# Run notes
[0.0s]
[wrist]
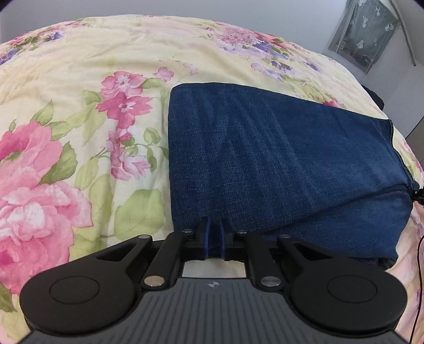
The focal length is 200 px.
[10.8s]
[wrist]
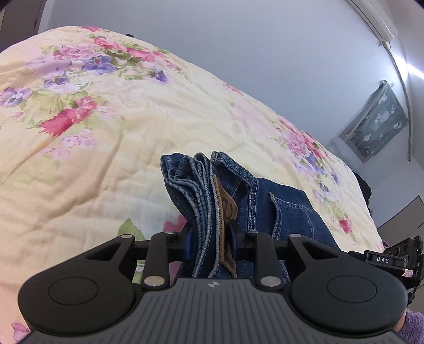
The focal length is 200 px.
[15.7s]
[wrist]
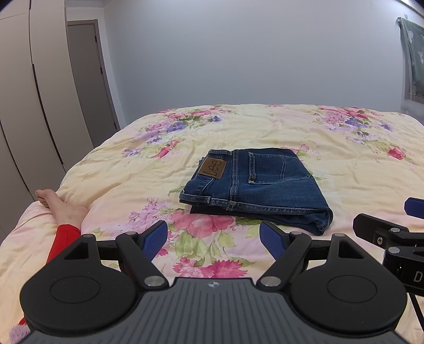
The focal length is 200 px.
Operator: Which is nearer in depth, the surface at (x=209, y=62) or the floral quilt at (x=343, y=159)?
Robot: the floral quilt at (x=343, y=159)
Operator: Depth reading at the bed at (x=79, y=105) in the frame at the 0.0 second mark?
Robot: 7.6 inches
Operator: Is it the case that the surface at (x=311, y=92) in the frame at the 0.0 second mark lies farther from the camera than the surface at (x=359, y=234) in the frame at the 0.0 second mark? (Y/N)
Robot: Y
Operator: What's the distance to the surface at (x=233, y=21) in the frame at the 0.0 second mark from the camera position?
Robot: 53.2 inches
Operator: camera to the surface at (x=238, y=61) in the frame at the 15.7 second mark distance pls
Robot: 73.6 inches
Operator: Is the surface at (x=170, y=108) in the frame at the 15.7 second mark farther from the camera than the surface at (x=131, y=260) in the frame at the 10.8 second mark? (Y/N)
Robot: Y
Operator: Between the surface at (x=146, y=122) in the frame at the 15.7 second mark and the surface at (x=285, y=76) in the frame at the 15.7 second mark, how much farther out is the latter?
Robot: 32.5 inches
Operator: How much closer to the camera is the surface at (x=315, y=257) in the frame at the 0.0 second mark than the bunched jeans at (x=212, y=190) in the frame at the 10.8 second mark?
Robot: 3.0 inches
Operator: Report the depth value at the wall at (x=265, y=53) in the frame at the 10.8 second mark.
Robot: 60.3 inches
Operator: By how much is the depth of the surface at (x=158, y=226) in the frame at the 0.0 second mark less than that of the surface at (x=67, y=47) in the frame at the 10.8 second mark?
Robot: 7.8 inches
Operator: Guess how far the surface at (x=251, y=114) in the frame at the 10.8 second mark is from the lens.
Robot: 26.3 inches
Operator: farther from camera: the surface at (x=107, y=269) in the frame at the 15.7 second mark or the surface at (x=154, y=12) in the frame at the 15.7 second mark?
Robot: the surface at (x=154, y=12) in the frame at the 15.7 second mark
